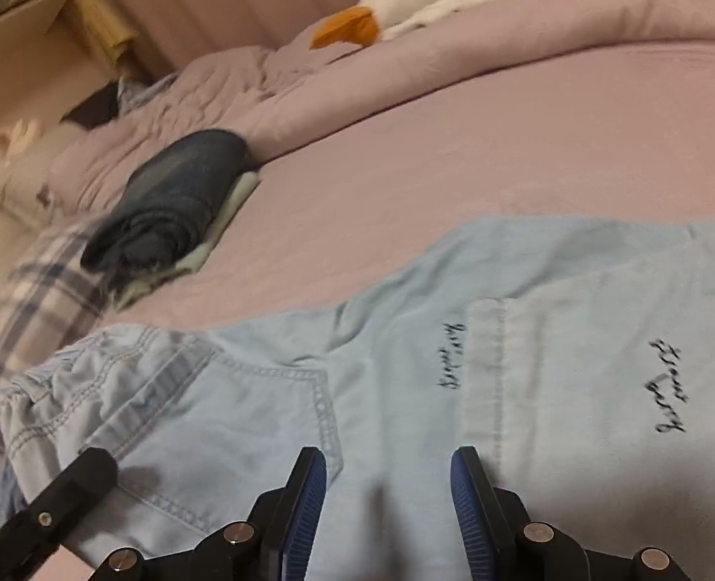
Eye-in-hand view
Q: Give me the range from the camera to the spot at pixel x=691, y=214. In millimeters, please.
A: Looks like 145 millimeters.
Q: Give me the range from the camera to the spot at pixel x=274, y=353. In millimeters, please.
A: Looks like 203 millimeters.
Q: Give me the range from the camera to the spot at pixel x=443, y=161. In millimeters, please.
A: Looks like 300 millimeters.
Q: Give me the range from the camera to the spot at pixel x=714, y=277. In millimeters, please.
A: Looks like 110 millimeters.
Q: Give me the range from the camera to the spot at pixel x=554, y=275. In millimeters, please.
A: Looks like 150 millimeters.
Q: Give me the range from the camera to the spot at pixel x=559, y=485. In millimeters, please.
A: Looks like 104 millimeters.
